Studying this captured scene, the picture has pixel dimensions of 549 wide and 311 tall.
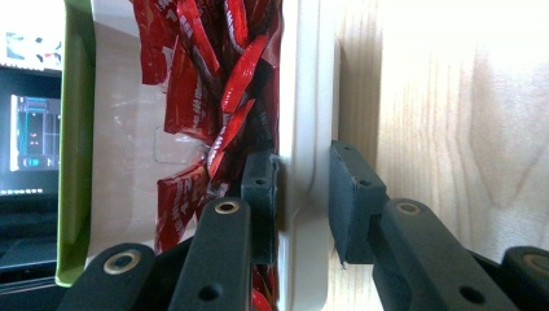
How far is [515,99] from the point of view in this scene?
87 mm

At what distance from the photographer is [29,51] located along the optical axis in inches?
40.29

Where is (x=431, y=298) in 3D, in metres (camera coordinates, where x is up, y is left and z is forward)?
(-0.024, -0.027, 0.048)

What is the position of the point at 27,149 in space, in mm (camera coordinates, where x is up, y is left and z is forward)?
(25, 999, 1128)

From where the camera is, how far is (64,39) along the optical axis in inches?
5.62

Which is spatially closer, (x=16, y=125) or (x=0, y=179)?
(x=16, y=125)

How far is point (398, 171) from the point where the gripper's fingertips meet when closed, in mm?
46

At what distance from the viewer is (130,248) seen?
0.202ft

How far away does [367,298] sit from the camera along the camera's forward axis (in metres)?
0.128

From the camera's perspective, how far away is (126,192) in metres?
0.172

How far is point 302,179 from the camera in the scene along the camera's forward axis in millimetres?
87

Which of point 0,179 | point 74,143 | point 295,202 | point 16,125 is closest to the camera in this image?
point 295,202

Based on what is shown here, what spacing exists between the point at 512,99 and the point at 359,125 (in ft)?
0.209

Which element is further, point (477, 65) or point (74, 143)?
point (74, 143)

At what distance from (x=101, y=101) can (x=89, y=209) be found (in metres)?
0.062

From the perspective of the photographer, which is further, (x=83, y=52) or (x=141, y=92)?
(x=141, y=92)

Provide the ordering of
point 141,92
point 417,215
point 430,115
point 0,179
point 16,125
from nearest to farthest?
1. point 417,215
2. point 430,115
3. point 141,92
4. point 16,125
5. point 0,179

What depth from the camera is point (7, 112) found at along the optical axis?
3.486ft

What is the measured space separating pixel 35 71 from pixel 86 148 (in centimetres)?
123.1

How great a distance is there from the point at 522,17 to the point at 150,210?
0.199 metres

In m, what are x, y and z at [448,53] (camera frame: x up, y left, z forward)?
(0.038, -0.066, 0.105)

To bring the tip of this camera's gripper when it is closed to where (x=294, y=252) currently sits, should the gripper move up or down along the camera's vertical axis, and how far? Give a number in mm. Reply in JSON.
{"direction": "down", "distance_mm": 23}

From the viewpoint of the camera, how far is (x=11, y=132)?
3.562 feet

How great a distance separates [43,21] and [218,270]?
137.2cm

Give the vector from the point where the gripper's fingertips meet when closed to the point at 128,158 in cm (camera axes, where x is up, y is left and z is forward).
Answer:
(0.6, 10.0, 6.0)

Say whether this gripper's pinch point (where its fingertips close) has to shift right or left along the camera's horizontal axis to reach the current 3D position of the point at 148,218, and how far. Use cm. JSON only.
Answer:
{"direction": "left", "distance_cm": 9.1}
